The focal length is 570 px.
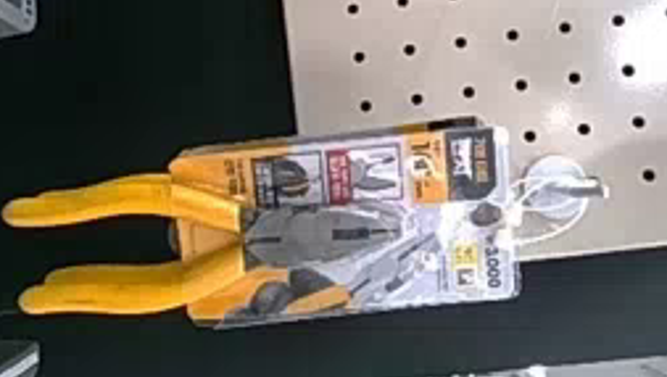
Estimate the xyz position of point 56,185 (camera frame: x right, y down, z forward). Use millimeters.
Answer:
(-187, -2, 378)

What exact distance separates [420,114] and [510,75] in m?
0.055

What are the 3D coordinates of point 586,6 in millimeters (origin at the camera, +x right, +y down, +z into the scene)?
(142, -103, 320)

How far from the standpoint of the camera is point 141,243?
37.5 cm

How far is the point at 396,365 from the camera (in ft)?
1.174

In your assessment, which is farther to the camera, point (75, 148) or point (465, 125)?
point (75, 148)

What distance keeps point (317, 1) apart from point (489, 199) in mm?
166

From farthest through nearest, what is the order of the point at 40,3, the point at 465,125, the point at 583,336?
the point at 40,3 → the point at 583,336 → the point at 465,125

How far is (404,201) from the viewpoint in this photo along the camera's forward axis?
0.759 feet

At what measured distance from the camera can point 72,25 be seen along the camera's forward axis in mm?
374

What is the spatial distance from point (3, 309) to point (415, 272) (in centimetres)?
30.2

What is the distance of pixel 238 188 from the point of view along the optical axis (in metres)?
0.232

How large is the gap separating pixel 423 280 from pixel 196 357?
196mm

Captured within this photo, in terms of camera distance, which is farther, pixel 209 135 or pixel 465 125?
pixel 209 135

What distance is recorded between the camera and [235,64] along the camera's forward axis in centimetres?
35.4

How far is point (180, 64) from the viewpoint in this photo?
361 millimetres

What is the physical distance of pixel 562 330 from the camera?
1.140 ft

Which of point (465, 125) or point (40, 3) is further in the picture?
point (40, 3)

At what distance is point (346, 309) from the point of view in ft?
0.772

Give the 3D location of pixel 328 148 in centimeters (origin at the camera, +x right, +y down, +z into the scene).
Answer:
(-0.2, -1.6, 22.9)

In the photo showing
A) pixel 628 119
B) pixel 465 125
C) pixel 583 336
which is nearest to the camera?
pixel 465 125

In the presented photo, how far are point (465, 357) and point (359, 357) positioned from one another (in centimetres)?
6.3

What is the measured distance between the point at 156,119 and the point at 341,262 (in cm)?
19.1
